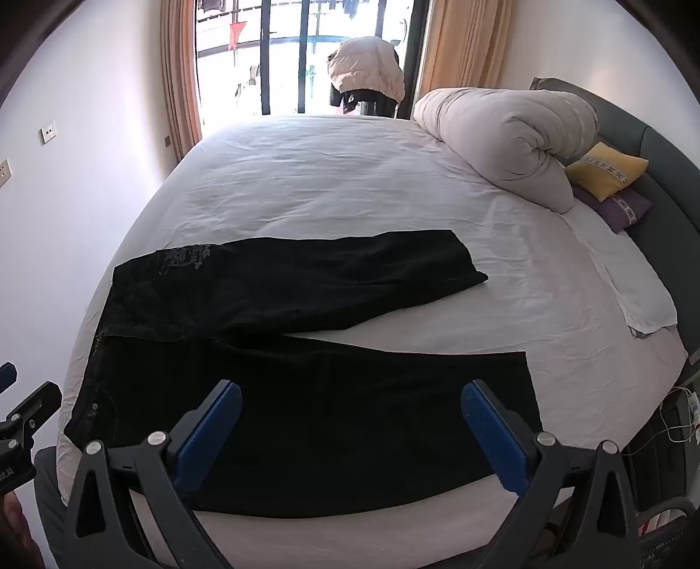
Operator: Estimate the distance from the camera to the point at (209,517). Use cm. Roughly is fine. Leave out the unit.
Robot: 22
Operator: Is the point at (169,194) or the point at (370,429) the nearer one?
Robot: point at (370,429)
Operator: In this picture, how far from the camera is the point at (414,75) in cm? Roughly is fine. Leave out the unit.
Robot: 184
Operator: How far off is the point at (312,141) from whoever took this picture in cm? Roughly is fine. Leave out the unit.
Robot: 92
